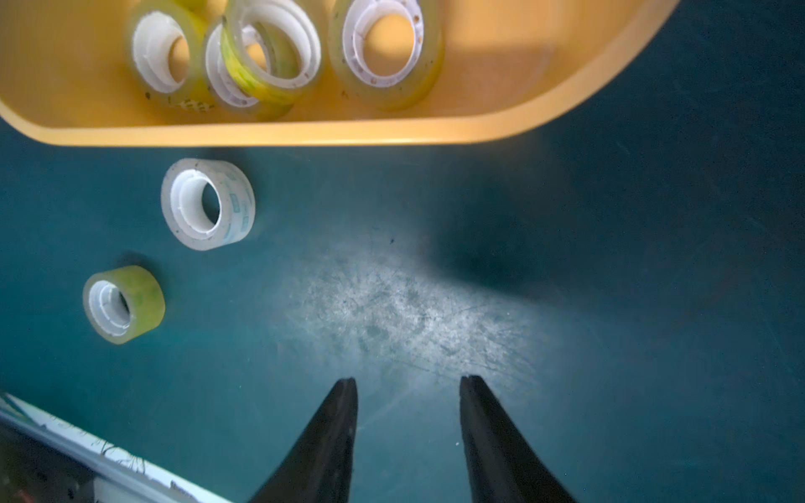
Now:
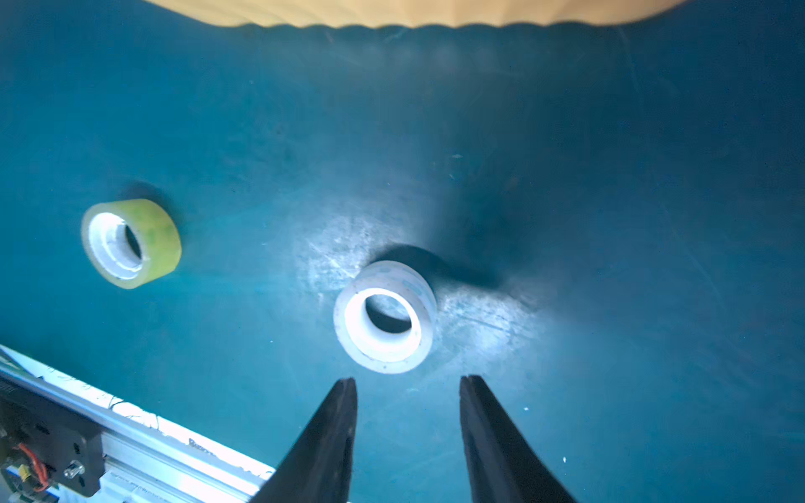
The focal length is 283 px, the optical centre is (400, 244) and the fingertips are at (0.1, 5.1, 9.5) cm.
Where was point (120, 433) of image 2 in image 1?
[111, 478]
